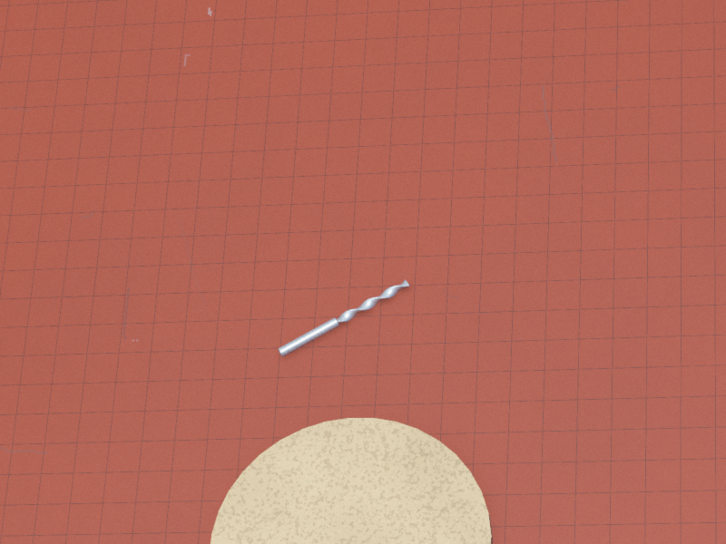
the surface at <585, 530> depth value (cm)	99.2
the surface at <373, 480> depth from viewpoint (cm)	101.0
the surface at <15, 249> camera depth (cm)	108.6
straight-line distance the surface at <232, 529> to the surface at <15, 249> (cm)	14.9
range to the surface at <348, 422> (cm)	102.2
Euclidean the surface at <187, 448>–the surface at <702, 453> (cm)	18.1
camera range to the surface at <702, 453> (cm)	99.8
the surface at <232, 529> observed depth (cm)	101.0
